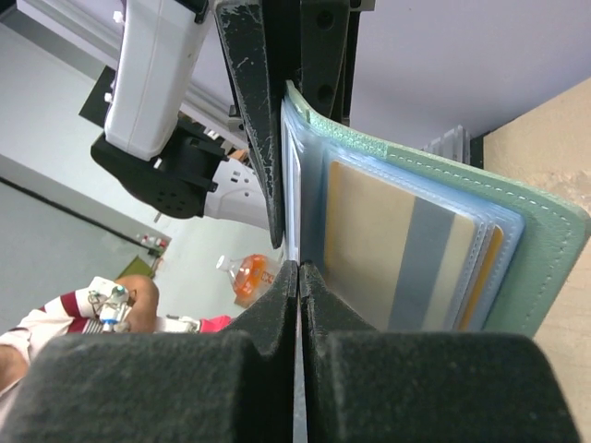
Operator: At what distance from the camera does the card holder at (545, 239) appear (mm)? No need to be exact. Digits only.
Robot: 105
